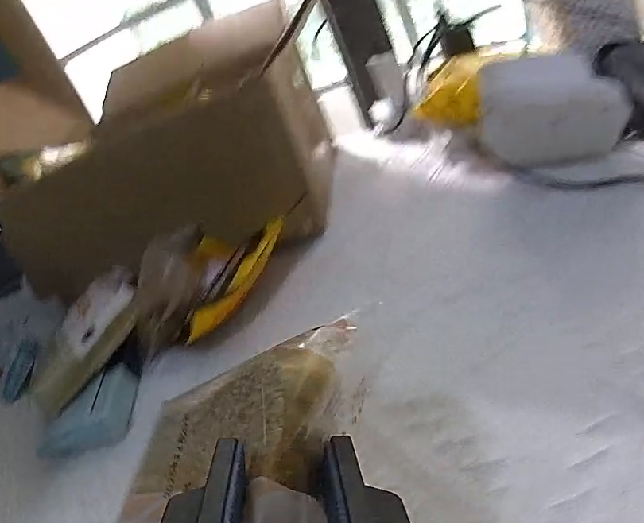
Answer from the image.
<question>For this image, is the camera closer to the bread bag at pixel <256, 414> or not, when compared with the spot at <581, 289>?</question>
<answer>Yes</answer>
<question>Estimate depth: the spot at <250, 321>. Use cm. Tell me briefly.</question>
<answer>The camera is 30.5 cm from the spot at <250, 321>.</answer>
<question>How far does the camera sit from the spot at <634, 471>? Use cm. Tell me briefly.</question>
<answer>It's roughly 13.8 cm from the lens.</answer>
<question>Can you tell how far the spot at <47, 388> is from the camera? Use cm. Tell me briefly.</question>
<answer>Roughly 25.8 cm from the viewpoint.</answer>
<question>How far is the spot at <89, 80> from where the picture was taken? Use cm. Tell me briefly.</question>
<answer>Maybe 189.1 cm.</answer>
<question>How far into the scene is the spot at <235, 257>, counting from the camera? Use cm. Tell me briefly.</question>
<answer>Roughly 30.5 cm from the viewpoint.</answer>
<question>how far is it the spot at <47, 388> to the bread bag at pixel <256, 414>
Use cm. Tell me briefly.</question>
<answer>Roughly 20.4 cm.</answer>
